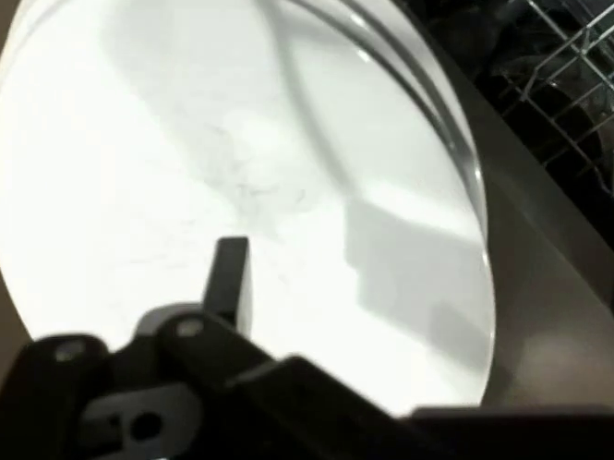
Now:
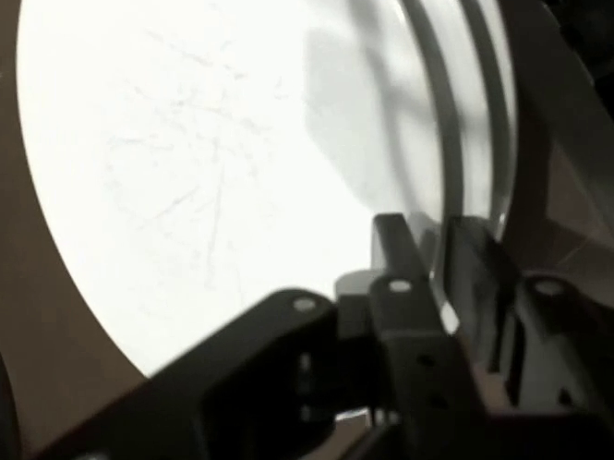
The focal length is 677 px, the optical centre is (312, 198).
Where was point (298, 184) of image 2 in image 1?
[293, 256]
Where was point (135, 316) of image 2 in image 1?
hidden
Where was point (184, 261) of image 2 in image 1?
hidden
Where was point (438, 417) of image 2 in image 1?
on the gripper
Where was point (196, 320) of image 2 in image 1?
hidden
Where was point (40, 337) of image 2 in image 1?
out of view
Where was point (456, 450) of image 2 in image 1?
on the gripper
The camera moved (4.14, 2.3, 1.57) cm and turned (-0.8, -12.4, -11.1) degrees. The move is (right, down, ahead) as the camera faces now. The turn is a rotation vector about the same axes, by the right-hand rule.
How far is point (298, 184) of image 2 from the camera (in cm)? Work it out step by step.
In image 1: (293, 256)
Lens distortion: small
Corrected for the turn = (293, 256) rotated by (0.8, 12.4, 11.1) degrees = (430, 257)
Shift in x = 430 - 298 = 132 px
Pixels from centre = 430 - 312 = 118 px
Depth = (focal length * move right - pixels from centre * move ahead) / shift = (677 * 4.14 - 118 * 1.57) / 132 = (2802.78 - 185.26) / 132 = 2617.52 / 132 = 19.8 cm
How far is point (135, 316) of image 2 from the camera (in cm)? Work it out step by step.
In image 1: hidden, so can't triangulate
Depth by eye ~ 25.1 cm
